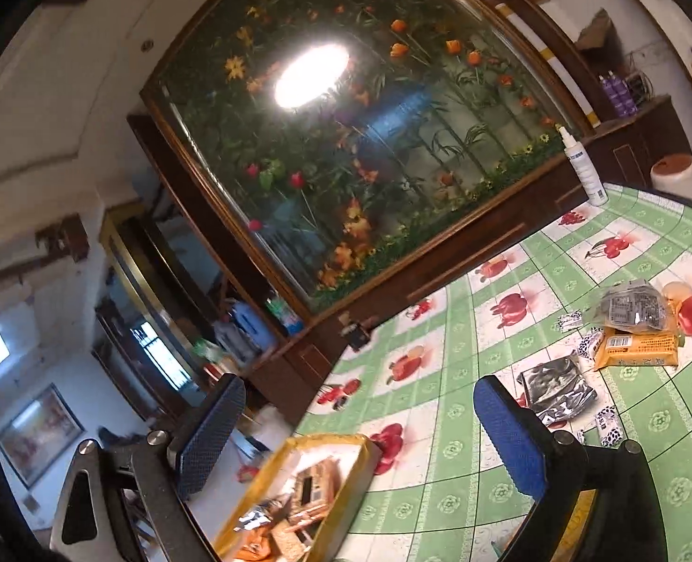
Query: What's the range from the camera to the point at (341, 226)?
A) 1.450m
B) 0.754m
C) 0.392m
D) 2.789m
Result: A
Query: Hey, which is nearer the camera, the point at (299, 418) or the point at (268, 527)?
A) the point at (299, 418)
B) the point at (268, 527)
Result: B
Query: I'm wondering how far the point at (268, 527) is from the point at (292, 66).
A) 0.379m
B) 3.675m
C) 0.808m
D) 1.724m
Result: D
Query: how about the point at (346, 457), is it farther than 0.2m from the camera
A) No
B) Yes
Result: B
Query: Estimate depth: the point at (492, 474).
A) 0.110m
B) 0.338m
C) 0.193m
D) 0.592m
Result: C
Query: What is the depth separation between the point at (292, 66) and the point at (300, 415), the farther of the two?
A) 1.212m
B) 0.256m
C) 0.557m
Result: C
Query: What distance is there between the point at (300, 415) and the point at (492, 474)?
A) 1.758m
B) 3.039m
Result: A
